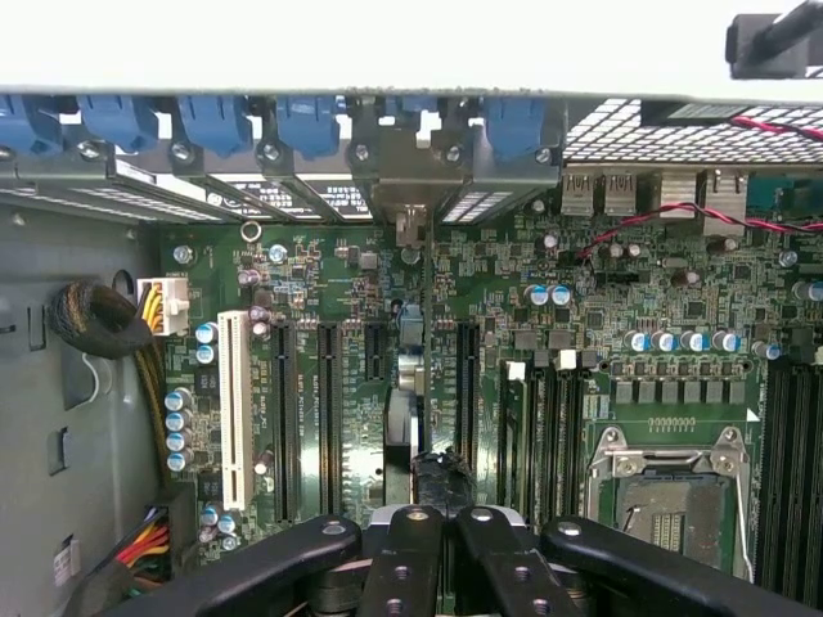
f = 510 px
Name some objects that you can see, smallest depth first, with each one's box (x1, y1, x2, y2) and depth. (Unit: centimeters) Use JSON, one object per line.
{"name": "blue plastic clip", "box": [0, 95, 64, 157], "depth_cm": 10.0}
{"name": "blue plastic clip", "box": [179, 95, 252, 158], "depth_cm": 10.0}
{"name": "blue plastic clip", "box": [77, 95, 158, 153], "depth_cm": 10.1}
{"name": "blue plastic clip", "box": [276, 96, 339, 159], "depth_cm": 10.1}
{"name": "blue plastic clip", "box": [484, 98, 547, 162], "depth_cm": 10.1}
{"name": "black cable bundle", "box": [49, 280, 153, 360], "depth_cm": 16.6}
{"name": "white power connector", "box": [136, 278, 190, 337], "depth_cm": 20.4}
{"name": "white pci slot", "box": [217, 311, 253, 510], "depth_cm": 21.1}
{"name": "silver capacitor", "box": [237, 269, 261, 287], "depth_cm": 21.8}
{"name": "silver capacitor", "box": [651, 330, 675, 352], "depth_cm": 21.9}
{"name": "silver capacitor", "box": [165, 387, 193, 411], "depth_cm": 21.9}
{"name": "silver capacitor", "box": [167, 449, 193, 472], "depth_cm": 22.0}
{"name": "silver capacitor", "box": [751, 341, 782, 361], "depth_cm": 22.2}
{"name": "black expansion slot", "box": [364, 323, 387, 380], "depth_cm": 22.3}
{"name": "silver capacitor", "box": [199, 503, 224, 527], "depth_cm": 22.4}
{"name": "black memory slot", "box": [318, 324, 342, 514], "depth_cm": 22.4}
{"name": "green motherboard", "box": [161, 211, 823, 578], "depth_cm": 22.5}
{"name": "black memory slot", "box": [455, 323, 480, 470], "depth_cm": 22.6}
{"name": "black memory slot", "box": [270, 321, 300, 522], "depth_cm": 22.7}
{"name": "black expansion slot", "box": [755, 359, 823, 608], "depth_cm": 23.5}

